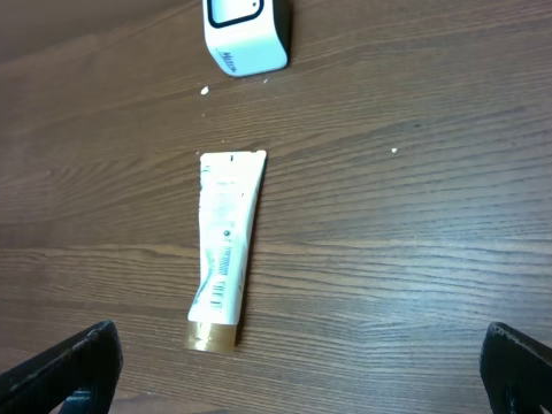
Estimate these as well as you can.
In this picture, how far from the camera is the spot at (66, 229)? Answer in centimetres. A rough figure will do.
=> about 54 centimetres
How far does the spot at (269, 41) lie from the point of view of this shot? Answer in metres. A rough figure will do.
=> about 0.41 metres
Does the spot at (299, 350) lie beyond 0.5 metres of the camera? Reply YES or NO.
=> NO
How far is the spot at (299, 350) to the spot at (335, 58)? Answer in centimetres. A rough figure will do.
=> about 32 centimetres
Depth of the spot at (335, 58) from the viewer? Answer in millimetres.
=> about 422 millimetres
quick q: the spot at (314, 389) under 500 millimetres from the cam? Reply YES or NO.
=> YES
